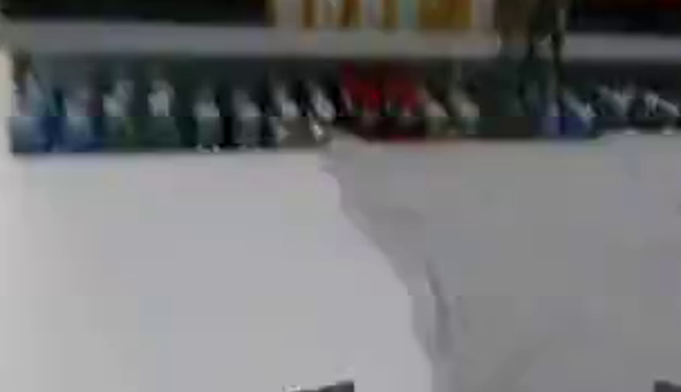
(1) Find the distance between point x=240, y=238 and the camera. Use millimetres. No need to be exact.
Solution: 509mm
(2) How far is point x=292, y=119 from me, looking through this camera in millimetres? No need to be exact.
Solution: 1404mm
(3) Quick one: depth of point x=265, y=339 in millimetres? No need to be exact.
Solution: 405mm
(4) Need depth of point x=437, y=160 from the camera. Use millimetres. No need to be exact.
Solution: 648mm
